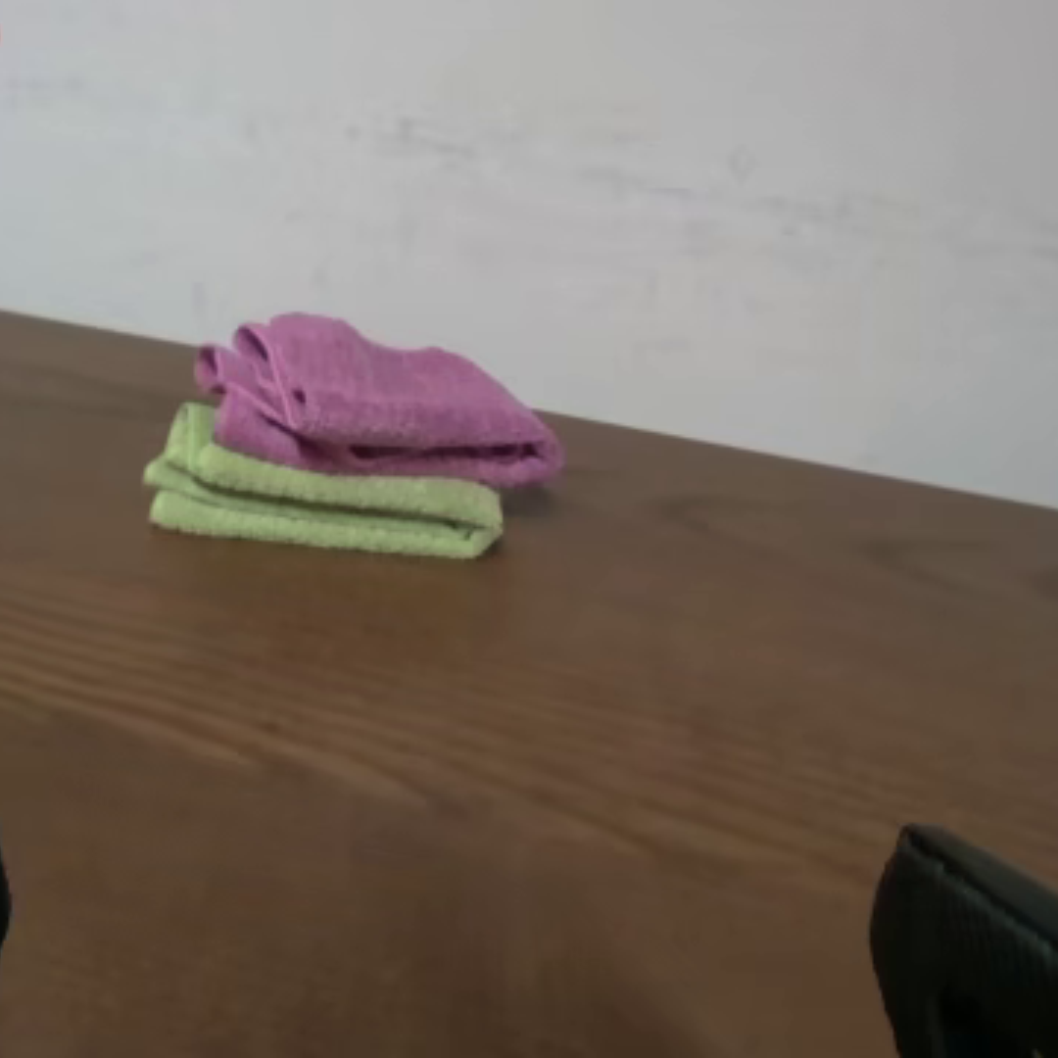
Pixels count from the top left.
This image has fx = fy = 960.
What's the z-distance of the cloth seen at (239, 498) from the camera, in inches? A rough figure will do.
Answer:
Roughly 17 in.
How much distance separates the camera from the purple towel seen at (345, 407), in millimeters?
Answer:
Roughly 420 mm.
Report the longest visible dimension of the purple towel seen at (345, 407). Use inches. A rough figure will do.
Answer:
Roughly 6 in.
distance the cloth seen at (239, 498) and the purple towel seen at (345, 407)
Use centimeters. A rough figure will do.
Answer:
Roughly 7 cm.
